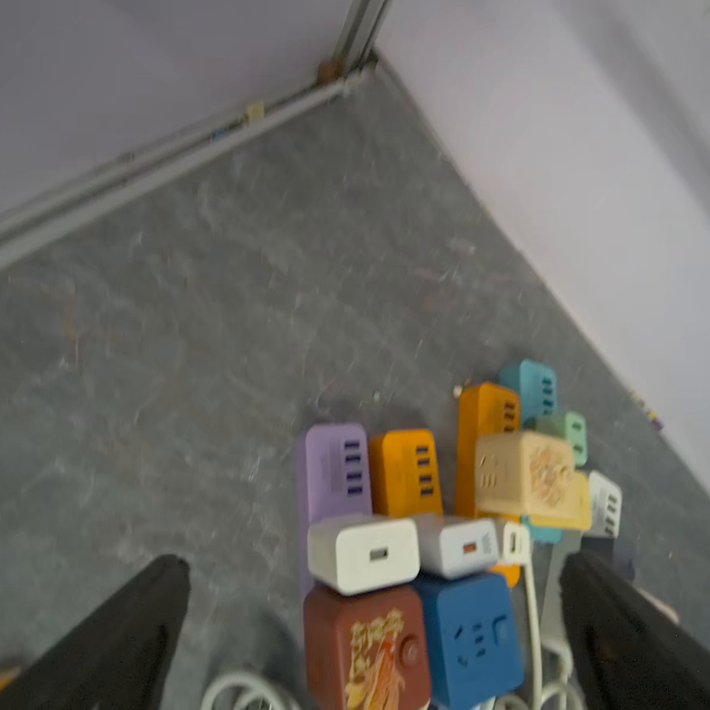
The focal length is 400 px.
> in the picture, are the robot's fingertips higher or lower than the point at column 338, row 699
Higher
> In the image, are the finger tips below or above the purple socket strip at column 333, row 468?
Below
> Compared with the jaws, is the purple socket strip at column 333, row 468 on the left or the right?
Left
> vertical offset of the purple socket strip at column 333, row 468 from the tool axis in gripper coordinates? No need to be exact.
Down 12 centimeters
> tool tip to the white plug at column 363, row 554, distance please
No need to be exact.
15 centimeters
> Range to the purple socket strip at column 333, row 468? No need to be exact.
30 centimeters
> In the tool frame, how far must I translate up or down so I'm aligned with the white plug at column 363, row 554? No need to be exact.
Down 11 centimeters
